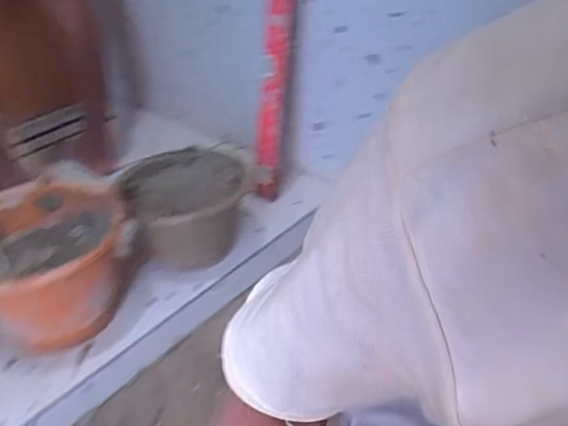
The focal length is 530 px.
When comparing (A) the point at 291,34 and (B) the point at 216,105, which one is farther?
(B) the point at 216,105

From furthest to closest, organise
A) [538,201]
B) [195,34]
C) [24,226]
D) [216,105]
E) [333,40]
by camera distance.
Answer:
1. [216,105]
2. [195,34]
3. [333,40]
4. [24,226]
5. [538,201]

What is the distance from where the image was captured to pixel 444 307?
0.629 feet

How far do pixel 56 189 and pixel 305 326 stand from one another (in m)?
0.845

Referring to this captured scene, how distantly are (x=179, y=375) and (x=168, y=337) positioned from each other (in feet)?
0.231

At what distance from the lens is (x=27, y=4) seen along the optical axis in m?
1.329

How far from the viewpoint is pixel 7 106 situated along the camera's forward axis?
161.3cm

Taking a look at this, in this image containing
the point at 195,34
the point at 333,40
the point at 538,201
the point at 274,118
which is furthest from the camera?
the point at 195,34

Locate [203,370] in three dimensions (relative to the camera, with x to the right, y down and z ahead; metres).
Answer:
(-0.140, 0.272, 0.911)

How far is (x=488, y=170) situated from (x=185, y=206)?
79.4cm

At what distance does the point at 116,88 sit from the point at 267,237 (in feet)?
2.725

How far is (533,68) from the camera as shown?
0.521 ft

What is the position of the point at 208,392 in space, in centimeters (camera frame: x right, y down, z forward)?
(-12.8, 30.3, 89.2)

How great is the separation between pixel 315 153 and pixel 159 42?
2.212 feet

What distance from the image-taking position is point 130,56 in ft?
5.179

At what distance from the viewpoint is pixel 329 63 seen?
1.099 meters

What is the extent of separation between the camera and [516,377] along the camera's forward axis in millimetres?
181

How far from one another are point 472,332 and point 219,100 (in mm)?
1647

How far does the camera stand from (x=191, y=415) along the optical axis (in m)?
0.863

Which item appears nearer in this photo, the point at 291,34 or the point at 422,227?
the point at 422,227

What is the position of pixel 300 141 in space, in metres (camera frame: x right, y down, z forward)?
(0.036, -0.162, 1.198)

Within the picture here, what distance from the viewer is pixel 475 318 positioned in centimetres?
18.5

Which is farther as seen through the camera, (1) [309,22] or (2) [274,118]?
(2) [274,118]
